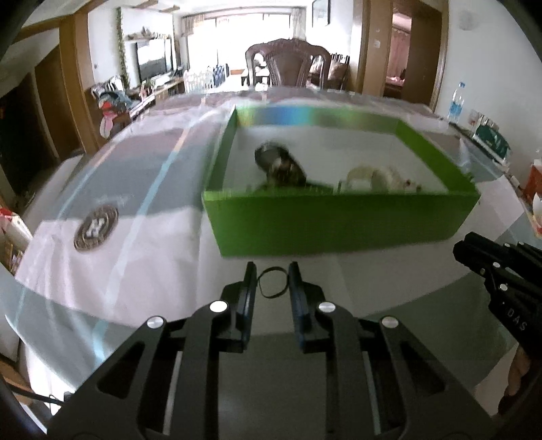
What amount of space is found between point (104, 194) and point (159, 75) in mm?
4913

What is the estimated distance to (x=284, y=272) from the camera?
172 millimetres

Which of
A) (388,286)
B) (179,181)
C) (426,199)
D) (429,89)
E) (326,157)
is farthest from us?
(429,89)

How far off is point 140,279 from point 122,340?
64 mm

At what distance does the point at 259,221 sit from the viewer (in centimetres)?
14.6

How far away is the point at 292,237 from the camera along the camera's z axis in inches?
6.35

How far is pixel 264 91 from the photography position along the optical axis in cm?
62.8

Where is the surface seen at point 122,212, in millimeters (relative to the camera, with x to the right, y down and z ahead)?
(-195, -2, 222)

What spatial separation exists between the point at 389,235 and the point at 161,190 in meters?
0.27

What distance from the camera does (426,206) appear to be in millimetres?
144

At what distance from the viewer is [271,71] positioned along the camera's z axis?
2.981 feet

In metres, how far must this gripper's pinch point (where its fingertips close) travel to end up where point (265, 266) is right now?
0.05

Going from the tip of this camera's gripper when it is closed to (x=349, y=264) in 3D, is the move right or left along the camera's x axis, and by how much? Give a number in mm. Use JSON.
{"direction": "right", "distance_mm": 71}

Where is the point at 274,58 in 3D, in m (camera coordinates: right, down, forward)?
(0.015, -0.810, 0.860)

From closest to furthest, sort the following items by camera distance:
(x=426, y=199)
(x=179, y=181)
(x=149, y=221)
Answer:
(x=426, y=199) → (x=149, y=221) → (x=179, y=181)

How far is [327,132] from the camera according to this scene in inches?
11.97

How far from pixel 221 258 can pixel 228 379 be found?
10.6cm

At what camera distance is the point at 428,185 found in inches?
9.31

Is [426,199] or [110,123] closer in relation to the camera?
[426,199]

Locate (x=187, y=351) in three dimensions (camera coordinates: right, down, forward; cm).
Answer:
(-2.6, 4.3, 5.0)

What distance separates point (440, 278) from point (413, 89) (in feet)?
11.74

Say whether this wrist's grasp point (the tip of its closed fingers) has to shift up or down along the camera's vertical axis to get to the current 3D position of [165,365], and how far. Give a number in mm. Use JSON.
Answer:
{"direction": "down", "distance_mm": 17}

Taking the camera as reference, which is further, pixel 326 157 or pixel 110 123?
pixel 110 123

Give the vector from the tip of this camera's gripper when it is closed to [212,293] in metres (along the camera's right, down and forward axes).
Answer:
(-0.048, 0.030, 0.026)

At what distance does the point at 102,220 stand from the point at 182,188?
12.6 cm

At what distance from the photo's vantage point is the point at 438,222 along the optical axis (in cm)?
16.3
